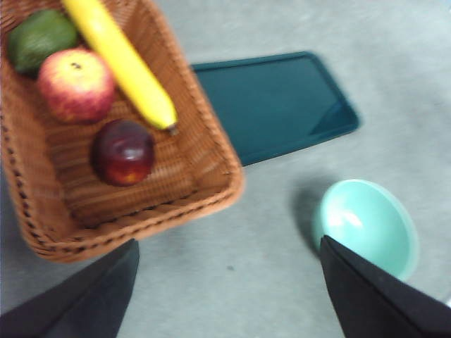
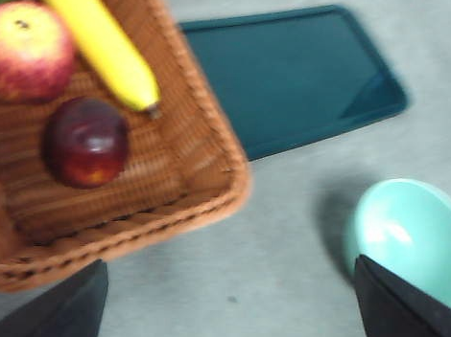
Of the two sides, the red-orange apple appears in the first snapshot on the left.
